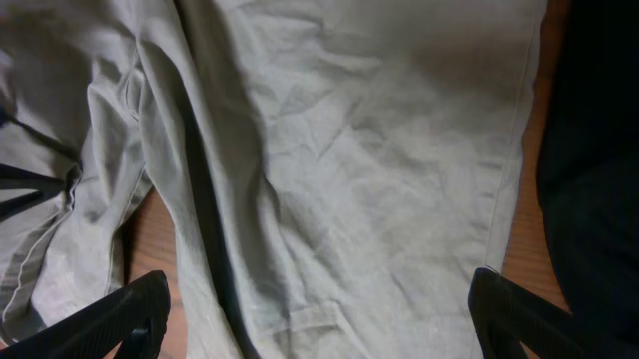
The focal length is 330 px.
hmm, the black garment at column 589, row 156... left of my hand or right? right
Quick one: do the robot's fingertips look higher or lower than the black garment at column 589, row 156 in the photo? lower
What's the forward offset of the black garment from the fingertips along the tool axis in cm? 10.6 cm
